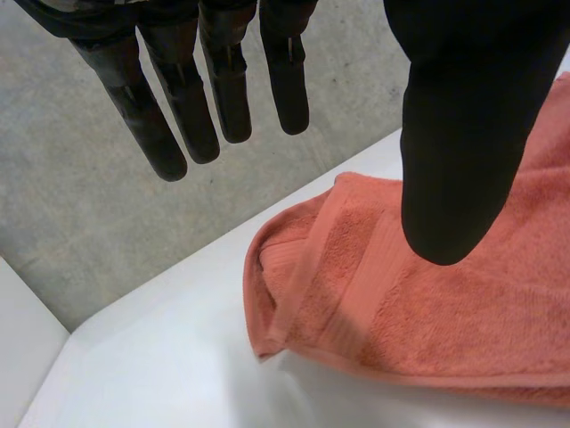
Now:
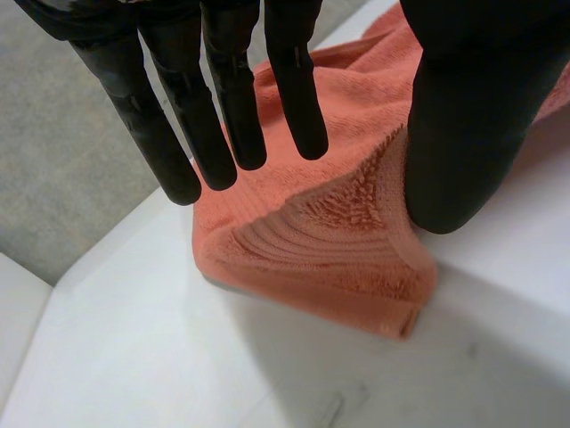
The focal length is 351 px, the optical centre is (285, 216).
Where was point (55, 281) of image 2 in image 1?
[74, 328]
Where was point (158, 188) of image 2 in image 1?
[188, 258]
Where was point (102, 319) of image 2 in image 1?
[105, 403]
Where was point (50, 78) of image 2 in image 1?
[118, 148]
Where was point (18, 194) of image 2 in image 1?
[63, 243]
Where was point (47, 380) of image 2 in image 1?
out of view
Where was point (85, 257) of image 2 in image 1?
[106, 311]
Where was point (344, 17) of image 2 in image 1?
[390, 129]
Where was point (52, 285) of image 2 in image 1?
[70, 331]
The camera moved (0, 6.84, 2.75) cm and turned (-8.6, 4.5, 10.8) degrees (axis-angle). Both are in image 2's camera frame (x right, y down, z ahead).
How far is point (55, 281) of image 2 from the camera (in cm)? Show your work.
Match in image 1: (74, 328)
Lens distortion: small
Corrected for the turn = (74, 328) rotated by (8.6, -4.5, -10.8) degrees = (66, 316)
Disparity in y = 316 - 281 = 35 px
Pixels from centre = 316 - 216 = 100 px
Depth = (focal length * move down - pixels from centre * move ahead) / disparity = (351 * 6.84 - 100 * 2.75) / 35 = (2400.84 - 275) / 35 = 2125.84 / 35 = 60.7 cm
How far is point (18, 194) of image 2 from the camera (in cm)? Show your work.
Match in image 1: (63, 243)
Lens distortion: small
Corrected for the turn = (63, 243) rotated by (8.6, -4.5, -10.8) degrees = (29, 236)
Disparity in y = 236 - 194 = 42 px
Pixels from centre = 236 - 216 = 20 px
Depth = (focal length * move down - pixels from centre * move ahead) / disparity = (351 * 6.84 - 20 * 2.75) / 42 = (2400.84 - 55) / 42 = 2345.84 / 42 = 55.9 cm
